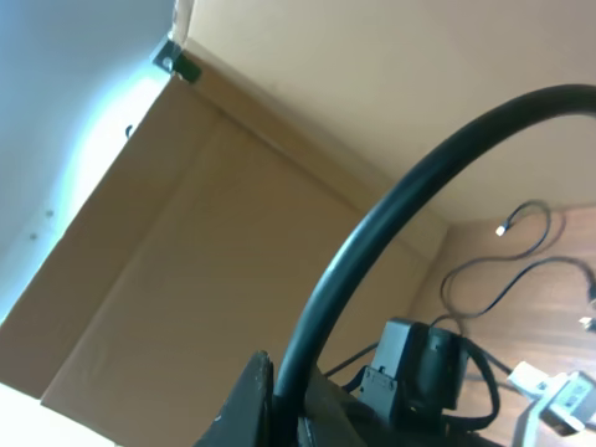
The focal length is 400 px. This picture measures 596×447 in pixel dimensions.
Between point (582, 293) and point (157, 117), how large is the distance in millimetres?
823

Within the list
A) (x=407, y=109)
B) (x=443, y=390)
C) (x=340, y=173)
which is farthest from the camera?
(x=340, y=173)

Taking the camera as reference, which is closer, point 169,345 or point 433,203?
point 169,345

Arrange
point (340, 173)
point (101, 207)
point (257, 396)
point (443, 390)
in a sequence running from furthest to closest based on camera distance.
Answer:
point (340, 173)
point (101, 207)
point (443, 390)
point (257, 396)

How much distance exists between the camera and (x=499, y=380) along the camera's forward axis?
65.3cm

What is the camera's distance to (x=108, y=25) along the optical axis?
2027 millimetres

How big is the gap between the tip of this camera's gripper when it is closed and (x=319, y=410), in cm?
3.2

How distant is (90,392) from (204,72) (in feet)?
2.29

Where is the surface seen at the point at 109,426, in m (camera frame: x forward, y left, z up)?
(0.794, 0.379, -0.409)

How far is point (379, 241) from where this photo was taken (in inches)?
3.00

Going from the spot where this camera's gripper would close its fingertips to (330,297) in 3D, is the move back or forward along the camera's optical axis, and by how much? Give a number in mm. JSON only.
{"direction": "back", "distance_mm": 18}

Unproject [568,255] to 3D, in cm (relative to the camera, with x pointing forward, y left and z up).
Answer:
(68.2, -44.9, -5.3)

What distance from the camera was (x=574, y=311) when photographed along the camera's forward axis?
0.61 meters

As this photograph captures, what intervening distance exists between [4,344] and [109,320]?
196 mm

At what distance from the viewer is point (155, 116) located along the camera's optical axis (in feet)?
2.71

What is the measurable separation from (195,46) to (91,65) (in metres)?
1.51

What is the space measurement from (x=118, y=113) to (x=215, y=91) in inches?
56.89

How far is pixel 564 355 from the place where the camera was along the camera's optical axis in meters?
0.59

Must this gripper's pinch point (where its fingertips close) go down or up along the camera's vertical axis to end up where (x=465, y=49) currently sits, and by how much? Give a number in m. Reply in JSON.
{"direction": "up", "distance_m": 0.268}

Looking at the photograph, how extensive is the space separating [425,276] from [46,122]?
77.19 inches

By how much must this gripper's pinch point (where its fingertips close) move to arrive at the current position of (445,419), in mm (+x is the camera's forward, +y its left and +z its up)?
(218, -117, -116)

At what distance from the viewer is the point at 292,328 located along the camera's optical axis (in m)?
0.90

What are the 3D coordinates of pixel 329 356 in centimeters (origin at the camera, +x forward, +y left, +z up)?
(87.9, -6.8, -29.0)

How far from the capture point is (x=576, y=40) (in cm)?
46.2

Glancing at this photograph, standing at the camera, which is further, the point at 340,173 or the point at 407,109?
the point at 340,173

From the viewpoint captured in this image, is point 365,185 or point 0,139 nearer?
point 365,185

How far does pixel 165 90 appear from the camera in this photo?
32.80 inches
